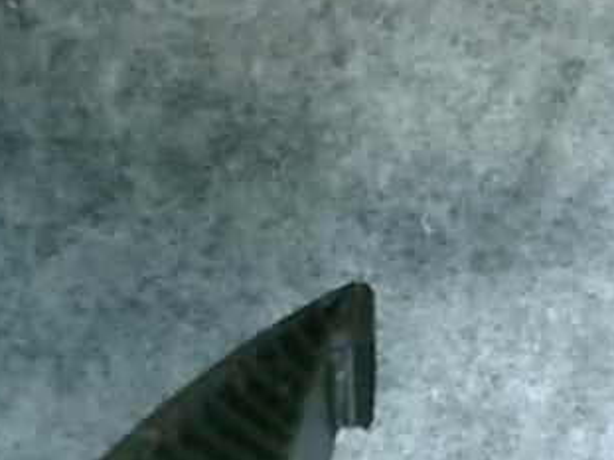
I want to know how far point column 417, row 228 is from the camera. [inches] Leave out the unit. 5.3
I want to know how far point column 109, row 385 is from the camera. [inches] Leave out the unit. 5.3
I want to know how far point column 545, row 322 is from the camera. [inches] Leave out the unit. 5.4
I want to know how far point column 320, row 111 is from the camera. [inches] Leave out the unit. 5.3
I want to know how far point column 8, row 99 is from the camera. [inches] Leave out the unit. 5.2
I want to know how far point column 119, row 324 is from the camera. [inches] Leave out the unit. 5.3
